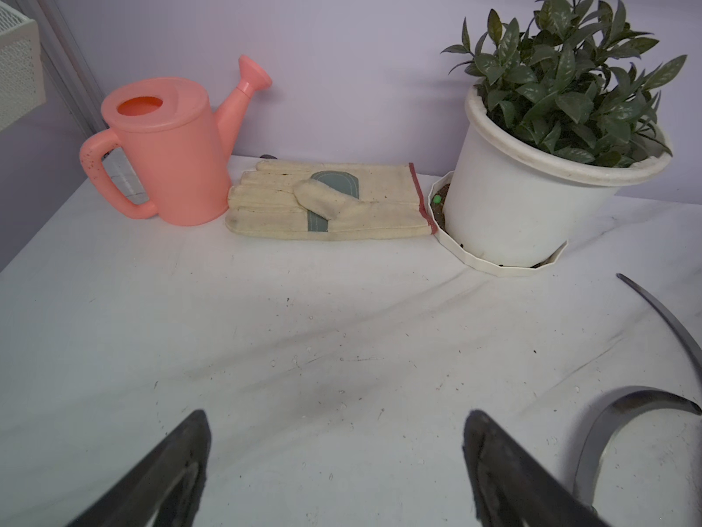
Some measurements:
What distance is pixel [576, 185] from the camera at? ~234 millimetres
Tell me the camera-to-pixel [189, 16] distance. ~340 millimetres
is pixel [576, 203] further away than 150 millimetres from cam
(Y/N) Y
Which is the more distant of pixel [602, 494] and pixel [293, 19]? pixel [293, 19]
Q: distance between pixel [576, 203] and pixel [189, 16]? ~449 millimetres
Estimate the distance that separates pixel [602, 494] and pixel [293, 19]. ~505 millimetres
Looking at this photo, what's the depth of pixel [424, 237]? ~365 millimetres
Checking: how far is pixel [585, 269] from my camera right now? ~355 millimetres
